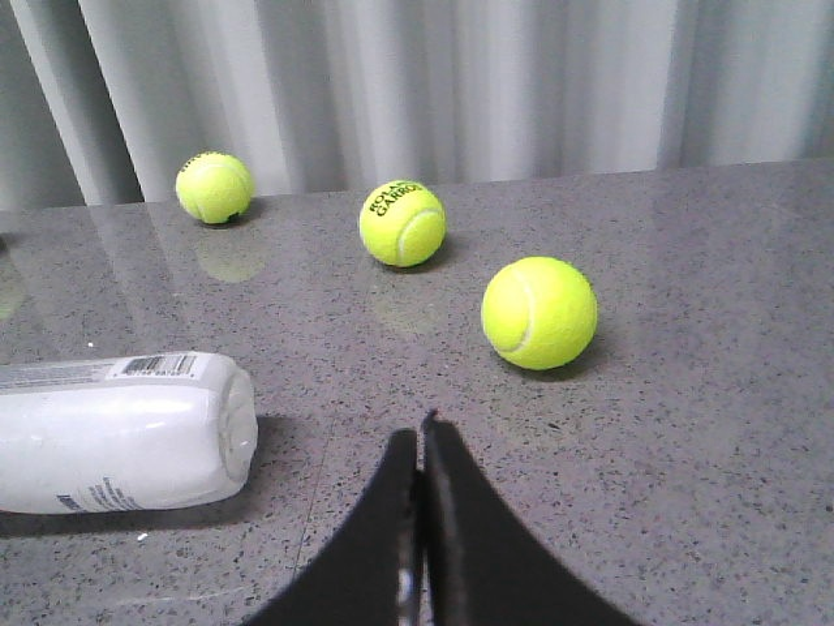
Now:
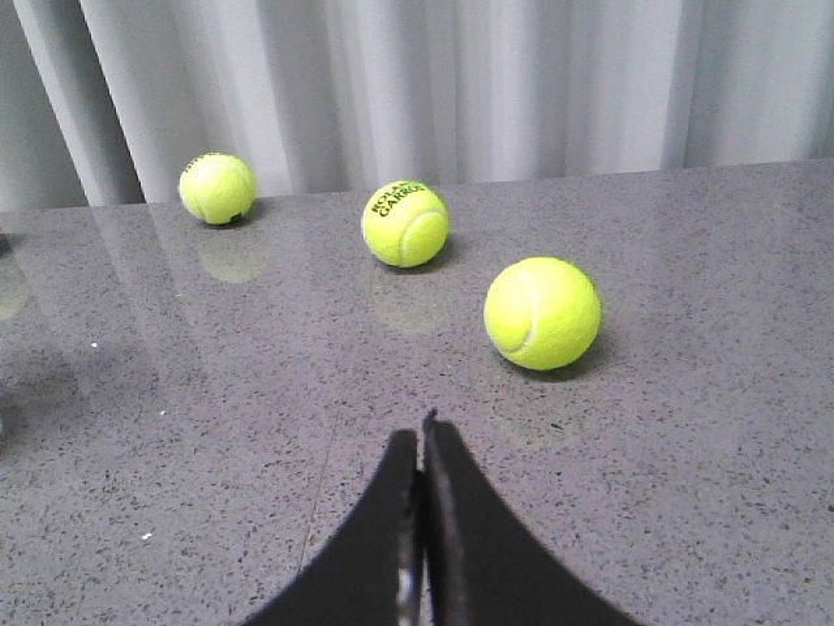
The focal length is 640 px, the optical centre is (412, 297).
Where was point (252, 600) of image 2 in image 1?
[247, 601]
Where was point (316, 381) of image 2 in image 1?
[312, 381]
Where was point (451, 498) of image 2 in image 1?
on the gripper
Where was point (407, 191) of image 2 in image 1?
[404, 190]
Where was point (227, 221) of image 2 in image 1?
[224, 220]
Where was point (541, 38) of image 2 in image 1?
[539, 37]
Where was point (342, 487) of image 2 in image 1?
[338, 487]
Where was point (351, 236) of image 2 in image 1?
[348, 236]
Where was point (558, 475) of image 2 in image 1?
[555, 475]
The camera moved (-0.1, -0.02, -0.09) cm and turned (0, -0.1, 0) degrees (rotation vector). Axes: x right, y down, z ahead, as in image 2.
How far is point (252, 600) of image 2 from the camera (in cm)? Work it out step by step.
In image 1: (247, 601)
Lens distortion: small
Corrected for the turn = (247, 601) rotated by (0, 0.1, 0) degrees = (248, 601)
Parallax in x = 248 − 252 = -4 px, too small to triangulate
Estimated depth ≈ 27.6 cm
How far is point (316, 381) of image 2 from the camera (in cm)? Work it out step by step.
In image 1: (312, 381)
Lens distortion: small
Corrected for the turn = (312, 381) rotated by (0, 0.1, 0) degrees = (313, 381)
Parallax in x = 313 − 316 = -3 px, too small to triangulate
Estimated depth ≈ 39.9 cm
